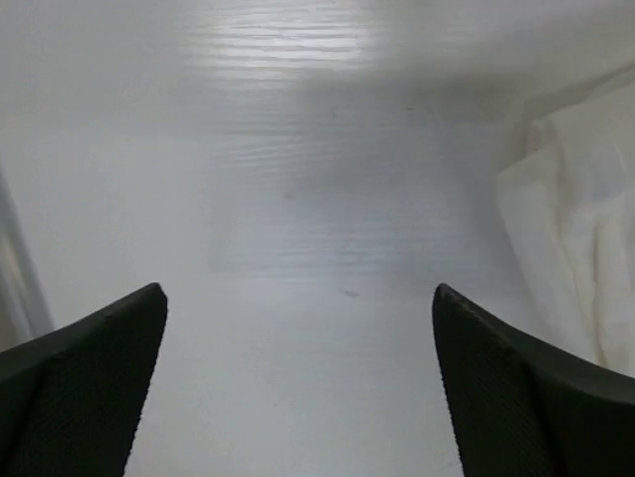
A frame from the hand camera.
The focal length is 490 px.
What's the distance to pixel <435, 461> from the camera position? Reply in plain English.
Answer:
The depth of pixel <435, 461> is 28.3cm.
How far from the camera would you say pixel <175, 322> is? Reply in plain English.
Answer:
Looking through the camera, pixel <175, 322> is about 26.9cm away.
Looking at this photo, what's the depth of pixel <113, 327>? Reply in plain English.
Answer:
Pixel <113, 327> appears at a camera distance of 11.1cm.
I want to know how far pixel <42, 340> is from the camera. Reply in plain English.
Answer:
Measured from the camera, pixel <42, 340> is 9.9cm away.
What's the distance to pixel <219, 151> from the camera position? Reply in plain English.
Answer:
The z-distance from the camera to pixel <219, 151> is 22.4cm.
Can you tell me whether pixel <166, 441> or pixel <354, 17> is closer to the camera? Reply in plain English.
Answer:
Of pixel <166, 441> and pixel <354, 17>, the lower depth value goes to pixel <354, 17>.
